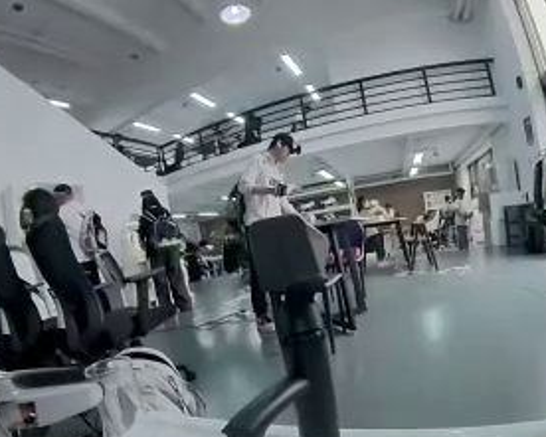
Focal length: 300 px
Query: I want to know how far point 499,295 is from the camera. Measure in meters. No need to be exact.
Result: 2.03 m
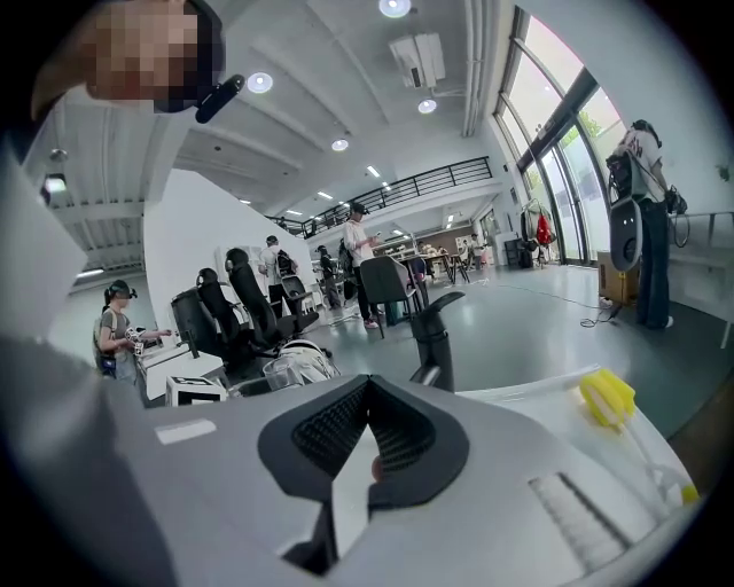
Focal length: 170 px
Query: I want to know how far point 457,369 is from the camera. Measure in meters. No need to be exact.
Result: 1.01 m
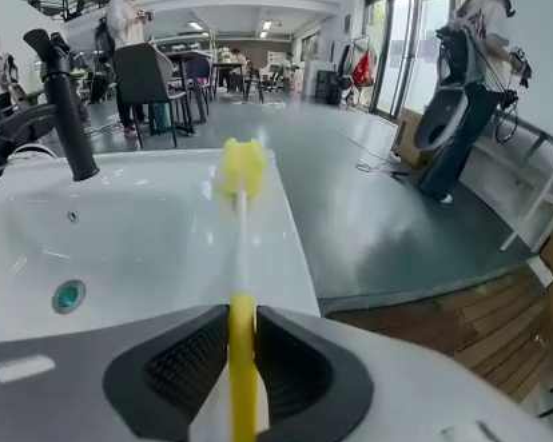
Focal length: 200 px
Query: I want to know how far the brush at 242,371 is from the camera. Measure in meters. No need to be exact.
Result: 0.10 m
